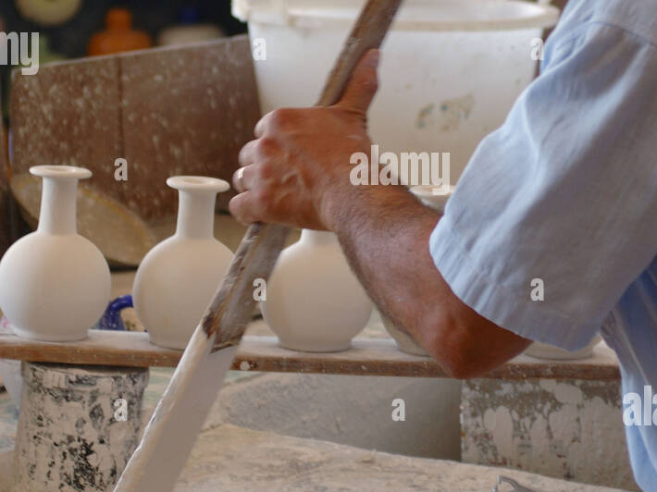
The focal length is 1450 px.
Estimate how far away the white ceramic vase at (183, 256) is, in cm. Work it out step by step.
Endpoints: (214, 177), (157, 346)
Physical span ≈ 34.1 cm
Apparent span = √((214 - 157)² + (346 - 177)²) = 178 px
Distance = focal length × physical span / apparent span = 1450 × 34.1 / 178 = 277.8 cm
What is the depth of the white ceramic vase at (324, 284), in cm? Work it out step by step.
Endpoints: (317, 231), (317, 353)
Physical span ≈ 23.0 cm
Apparent span = 353 - 231 = 122 px
Distance = focal length × physical span / apparent span = 1450 × 23.0 / 122 = 273.4 cm
